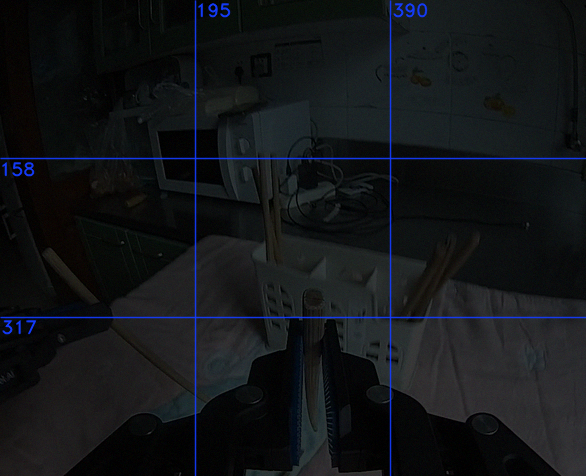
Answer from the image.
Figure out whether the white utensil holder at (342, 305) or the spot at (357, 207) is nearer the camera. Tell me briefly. The white utensil holder at (342, 305).
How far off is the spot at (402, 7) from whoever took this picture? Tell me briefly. Roughly 709 mm from the viewpoint.
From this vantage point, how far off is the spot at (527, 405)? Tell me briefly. The camera is 293 mm from the spot at (527, 405).
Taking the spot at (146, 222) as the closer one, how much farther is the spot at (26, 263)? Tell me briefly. Approximately 893 mm.
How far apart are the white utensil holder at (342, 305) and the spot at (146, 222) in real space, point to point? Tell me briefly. Just about 756 mm.
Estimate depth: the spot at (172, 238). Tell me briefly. Roughly 869 mm from the viewpoint.
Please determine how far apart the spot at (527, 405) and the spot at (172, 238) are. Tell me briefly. About 848 mm, straight-line.
